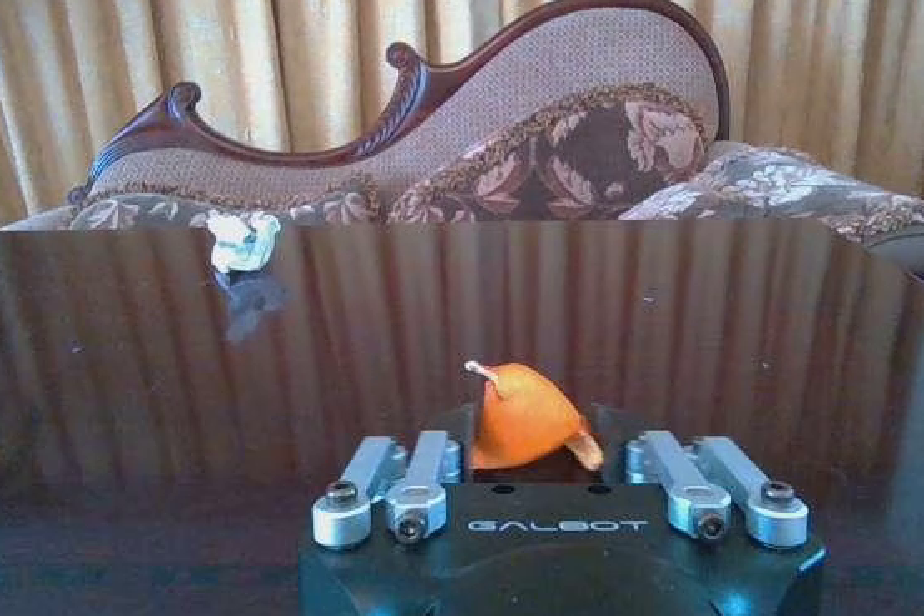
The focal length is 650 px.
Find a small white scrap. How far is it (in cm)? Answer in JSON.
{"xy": [242, 235], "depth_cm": 40.3}
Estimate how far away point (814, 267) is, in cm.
39.6
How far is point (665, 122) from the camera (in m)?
1.373
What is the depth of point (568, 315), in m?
0.330
